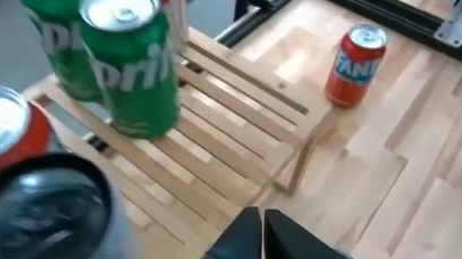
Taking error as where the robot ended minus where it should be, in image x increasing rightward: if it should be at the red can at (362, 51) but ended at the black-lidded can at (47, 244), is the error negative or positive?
negative
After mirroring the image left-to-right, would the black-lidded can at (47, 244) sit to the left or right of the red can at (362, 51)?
right
